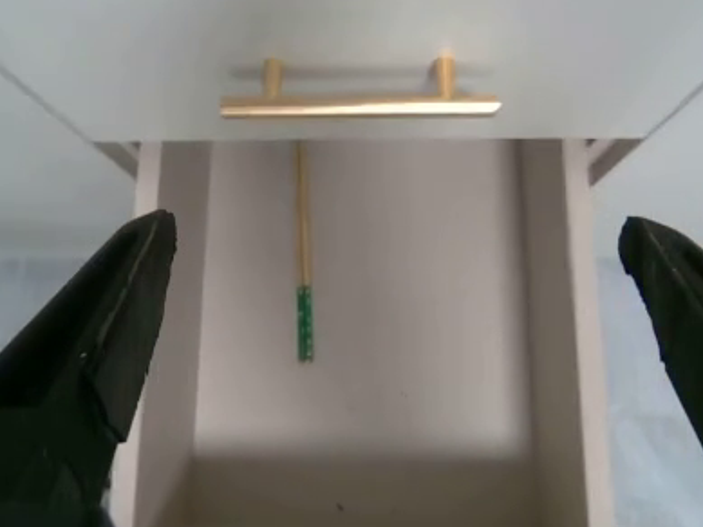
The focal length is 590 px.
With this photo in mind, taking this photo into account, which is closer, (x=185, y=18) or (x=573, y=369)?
(x=185, y=18)

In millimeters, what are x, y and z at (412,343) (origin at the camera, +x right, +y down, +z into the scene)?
(60, 78, 580)

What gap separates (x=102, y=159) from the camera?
0.492m

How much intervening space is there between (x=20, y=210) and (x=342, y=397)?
0.395m

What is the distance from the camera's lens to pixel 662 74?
14.34 inches

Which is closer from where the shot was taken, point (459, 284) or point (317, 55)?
point (317, 55)

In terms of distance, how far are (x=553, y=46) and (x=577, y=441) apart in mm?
294

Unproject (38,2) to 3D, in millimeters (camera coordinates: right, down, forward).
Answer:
(-148, -124, 275)

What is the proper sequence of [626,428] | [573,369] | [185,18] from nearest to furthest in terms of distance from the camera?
[185,18]
[573,369]
[626,428]

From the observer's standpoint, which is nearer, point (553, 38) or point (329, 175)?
point (553, 38)

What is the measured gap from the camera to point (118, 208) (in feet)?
2.054

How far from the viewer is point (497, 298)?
1.918 feet

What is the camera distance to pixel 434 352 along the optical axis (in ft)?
1.895

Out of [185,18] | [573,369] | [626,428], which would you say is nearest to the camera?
[185,18]

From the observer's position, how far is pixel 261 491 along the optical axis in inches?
21.80

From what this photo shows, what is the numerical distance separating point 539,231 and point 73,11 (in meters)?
0.418

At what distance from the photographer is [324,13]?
0.953 feet

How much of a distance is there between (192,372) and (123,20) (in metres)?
0.346

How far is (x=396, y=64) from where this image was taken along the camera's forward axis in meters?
0.344

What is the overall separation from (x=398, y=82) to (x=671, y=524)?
2.821 feet

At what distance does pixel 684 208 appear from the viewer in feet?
2.184

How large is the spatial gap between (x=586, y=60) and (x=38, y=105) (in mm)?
348

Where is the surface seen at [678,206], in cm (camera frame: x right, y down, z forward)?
(36.9, -6.5, 65.7)
